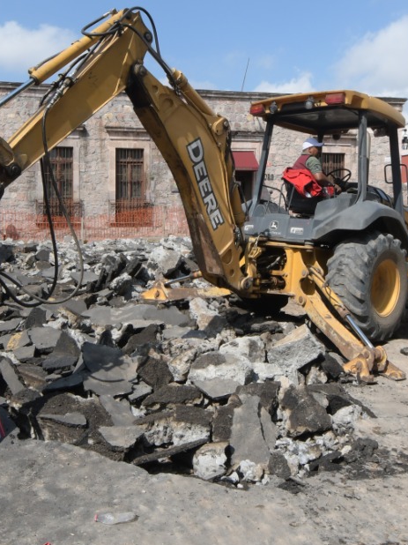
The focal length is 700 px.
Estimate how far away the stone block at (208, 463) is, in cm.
400.0
